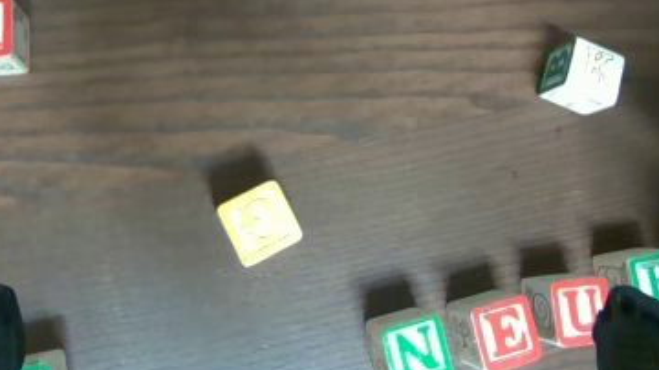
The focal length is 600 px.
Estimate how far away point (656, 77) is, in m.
0.356
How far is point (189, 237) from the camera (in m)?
0.293
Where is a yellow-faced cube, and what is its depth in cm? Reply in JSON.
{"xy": [260, 226], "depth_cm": 27.0}
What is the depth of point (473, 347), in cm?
28.1
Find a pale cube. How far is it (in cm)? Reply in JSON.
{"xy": [583, 66], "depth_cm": 31.4}
